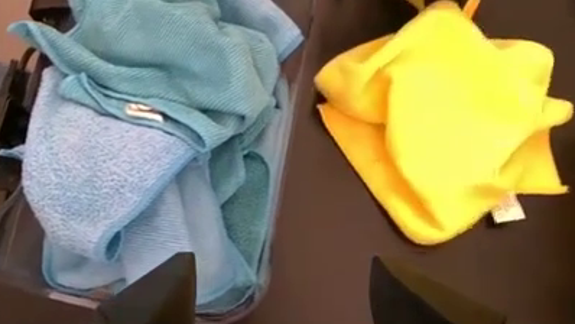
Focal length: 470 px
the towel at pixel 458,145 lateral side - Right.
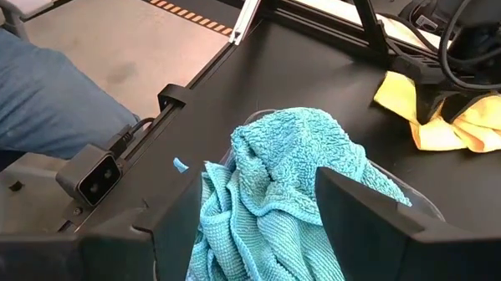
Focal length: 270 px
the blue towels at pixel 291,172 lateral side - Right.
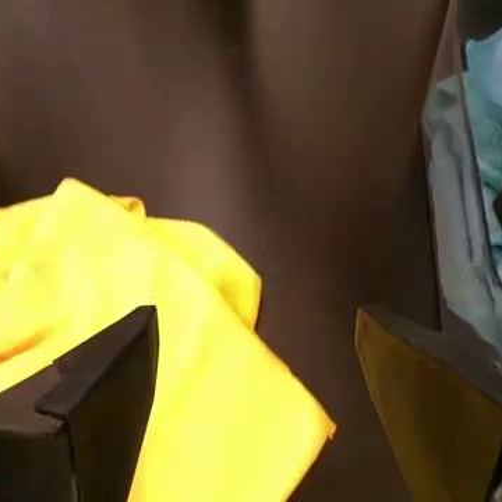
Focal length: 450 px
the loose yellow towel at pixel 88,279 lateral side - Left.
